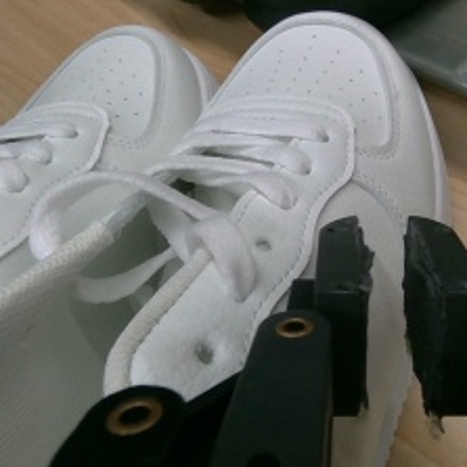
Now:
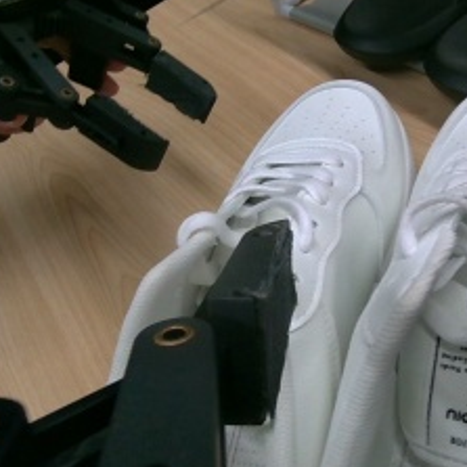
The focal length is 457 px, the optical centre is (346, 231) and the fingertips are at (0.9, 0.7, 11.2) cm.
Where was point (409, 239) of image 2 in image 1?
[41, 240]
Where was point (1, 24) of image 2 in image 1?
out of view
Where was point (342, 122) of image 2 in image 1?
[107, 79]
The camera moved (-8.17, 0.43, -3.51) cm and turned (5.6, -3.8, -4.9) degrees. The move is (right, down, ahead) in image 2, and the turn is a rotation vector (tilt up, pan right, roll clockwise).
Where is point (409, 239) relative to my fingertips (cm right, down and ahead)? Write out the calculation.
In image 1: (41, 240)
Lens distortion: small
With the camera's turn undone = (41, 240) rotated by (-5.6, 3.8, 4.9) degrees = (80, 260)
Disparity in x = 80 − 409 = -329 px
Pixels from centre = 80 − 346 = -266 px
Depth = (focal length × move right − pixels from centre × move ahead) ÷ disparity = (457 × (-8.17) − (-266) × (-3.51)) ÷ (-329) = (-3733.69 − 933.66) ÷ (-329) = -4667.35 ÷ (-329) = 14.2 cm
Right of the camera = (x − centre x) × depth ÷ focal length = (409 − 346) × 14.2 ÷ 457 = 2.0 cm
Down from the camera = (y − centre y) × depth ÷ focal length = (239 − 231) × 14.2 ÷ 457 = 0.2 cm
From the fingertips = (right, down, depth) − fingertips = (2.0, 0.2, 14.2) − (0.9, 0.7, 11.2) = (1.1, -0.5, 3.0) cm
Would closing now pinch that exact spot? no
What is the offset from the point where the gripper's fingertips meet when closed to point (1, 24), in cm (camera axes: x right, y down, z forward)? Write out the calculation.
In image 1: out of view, so can't triangulate
Depth ≈ 20.6 cm
Right of the camera ≈ -15.8 cm
Down from the camera ≈ -9.5 cm
From the fingertips = (right, down, depth) − fingertips = (-15.8, -9.5, 20.6) − (0.9, 0.7, 11.2) = (-16.7, -10.2, 9.4) cm
Would closing now pinch that exact spot? no
